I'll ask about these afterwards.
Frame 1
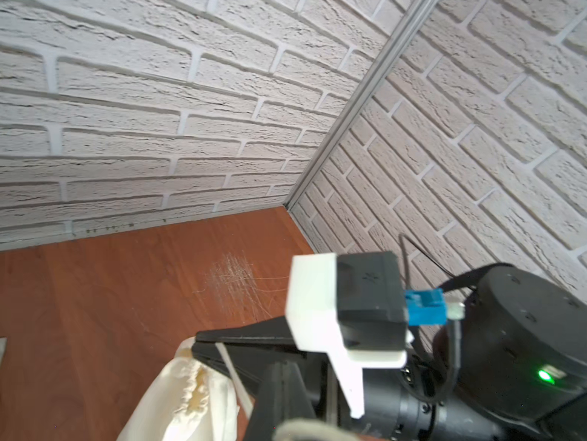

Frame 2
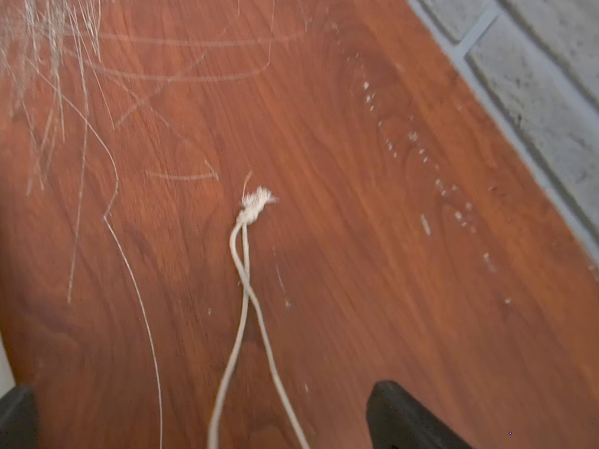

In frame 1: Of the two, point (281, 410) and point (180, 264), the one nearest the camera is point (281, 410).
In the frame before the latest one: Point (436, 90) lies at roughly 22.0in from the camera.
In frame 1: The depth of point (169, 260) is 20.8in.
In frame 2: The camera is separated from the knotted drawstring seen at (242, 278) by 6.9in.
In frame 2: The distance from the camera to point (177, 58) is 9.0in.
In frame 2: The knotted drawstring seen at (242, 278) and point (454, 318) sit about 4.5in from each other.
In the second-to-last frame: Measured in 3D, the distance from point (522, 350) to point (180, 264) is 21.4in.
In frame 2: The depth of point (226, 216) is 7.6in.
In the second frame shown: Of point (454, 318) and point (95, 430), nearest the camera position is point (95, 430).
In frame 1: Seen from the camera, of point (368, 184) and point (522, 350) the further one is point (368, 184).
